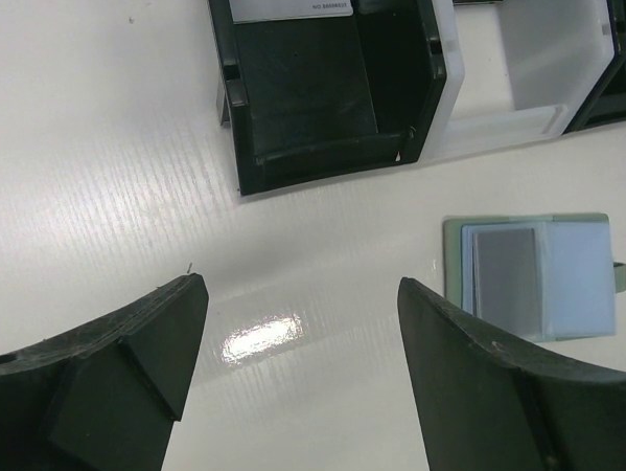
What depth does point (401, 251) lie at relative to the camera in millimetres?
302

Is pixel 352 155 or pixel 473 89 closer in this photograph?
pixel 352 155

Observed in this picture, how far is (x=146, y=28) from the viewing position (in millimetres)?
257

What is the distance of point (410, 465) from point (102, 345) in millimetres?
296

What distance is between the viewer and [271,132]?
27.7cm

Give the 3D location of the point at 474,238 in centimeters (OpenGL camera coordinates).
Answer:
(12.3, -0.2, -31.1)

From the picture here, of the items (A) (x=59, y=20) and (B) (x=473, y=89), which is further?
(B) (x=473, y=89)

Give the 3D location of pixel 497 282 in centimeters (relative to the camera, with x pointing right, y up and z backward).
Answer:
(14.3, -3.6, -31.6)

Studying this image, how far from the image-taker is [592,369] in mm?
67

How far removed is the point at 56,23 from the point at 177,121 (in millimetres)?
89

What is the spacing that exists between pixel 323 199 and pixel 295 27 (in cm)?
11.9

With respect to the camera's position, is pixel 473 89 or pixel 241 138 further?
pixel 473 89

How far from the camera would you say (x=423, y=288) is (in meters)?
0.125

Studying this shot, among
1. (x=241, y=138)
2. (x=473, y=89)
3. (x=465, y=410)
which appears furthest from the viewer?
(x=473, y=89)

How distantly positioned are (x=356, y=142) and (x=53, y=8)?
7.86 inches

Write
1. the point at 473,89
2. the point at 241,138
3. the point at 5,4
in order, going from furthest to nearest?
the point at 473,89
the point at 5,4
the point at 241,138

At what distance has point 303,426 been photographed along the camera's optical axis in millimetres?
285

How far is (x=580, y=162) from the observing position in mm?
342

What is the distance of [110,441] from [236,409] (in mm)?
208

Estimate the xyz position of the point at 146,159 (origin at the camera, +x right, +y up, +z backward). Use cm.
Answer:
(-10.5, 4.8, -25.8)

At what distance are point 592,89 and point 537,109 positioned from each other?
0.034m

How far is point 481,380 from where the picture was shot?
0.073 meters

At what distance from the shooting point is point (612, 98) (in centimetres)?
29.9
